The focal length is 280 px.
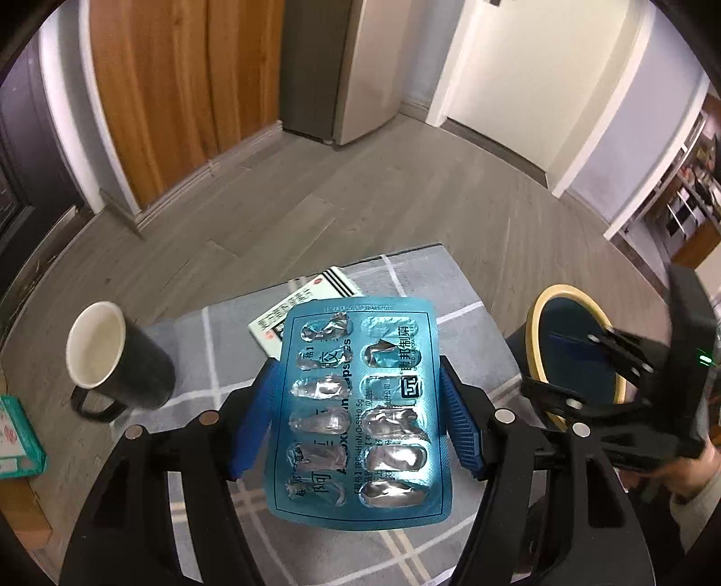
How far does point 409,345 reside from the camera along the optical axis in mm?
113

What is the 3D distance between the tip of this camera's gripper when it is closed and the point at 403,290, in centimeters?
23.9

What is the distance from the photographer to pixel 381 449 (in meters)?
0.086

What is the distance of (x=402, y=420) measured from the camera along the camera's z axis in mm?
93

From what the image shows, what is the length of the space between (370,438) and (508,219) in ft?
3.347

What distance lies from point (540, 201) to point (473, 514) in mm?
1280

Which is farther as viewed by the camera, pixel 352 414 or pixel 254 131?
pixel 254 131

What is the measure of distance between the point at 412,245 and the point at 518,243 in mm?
418

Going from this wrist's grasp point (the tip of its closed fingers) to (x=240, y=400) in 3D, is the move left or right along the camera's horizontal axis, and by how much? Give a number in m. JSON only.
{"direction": "left", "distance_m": 0.038}

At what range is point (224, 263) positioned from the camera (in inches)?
24.01

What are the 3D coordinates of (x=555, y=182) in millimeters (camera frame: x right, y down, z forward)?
(1046, -596, 1101)

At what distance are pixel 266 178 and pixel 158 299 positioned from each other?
0.486 m

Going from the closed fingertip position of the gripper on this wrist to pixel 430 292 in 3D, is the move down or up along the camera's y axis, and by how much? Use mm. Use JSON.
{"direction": "up", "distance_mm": 39}

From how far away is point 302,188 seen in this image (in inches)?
30.60

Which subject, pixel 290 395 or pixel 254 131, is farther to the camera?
pixel 254 131

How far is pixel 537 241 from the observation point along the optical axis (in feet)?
2.809

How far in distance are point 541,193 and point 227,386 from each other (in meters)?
1.459

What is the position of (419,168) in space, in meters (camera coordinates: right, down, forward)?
(0.231, -0.474, 0.941)

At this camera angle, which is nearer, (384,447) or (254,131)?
(384,447)

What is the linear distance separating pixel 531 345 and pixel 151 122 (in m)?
0.862

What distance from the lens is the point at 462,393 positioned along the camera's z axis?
8.7 centimetres

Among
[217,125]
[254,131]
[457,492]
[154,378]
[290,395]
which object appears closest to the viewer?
[290,395]

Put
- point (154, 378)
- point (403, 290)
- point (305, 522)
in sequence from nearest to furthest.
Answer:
1. point (305, 522)
2. point (154, 378)
3. point (403, 290)

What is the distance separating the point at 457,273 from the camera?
38.7 cm

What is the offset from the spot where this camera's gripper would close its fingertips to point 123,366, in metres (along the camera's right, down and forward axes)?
(-0.191, 0.023, 0.031)

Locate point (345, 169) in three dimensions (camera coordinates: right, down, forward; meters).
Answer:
(-0.038, -0.422, 0.861)

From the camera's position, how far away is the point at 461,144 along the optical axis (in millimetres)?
1153
